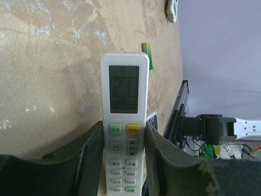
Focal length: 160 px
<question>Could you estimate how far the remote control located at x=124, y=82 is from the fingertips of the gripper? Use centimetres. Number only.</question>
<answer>4.9</answer>
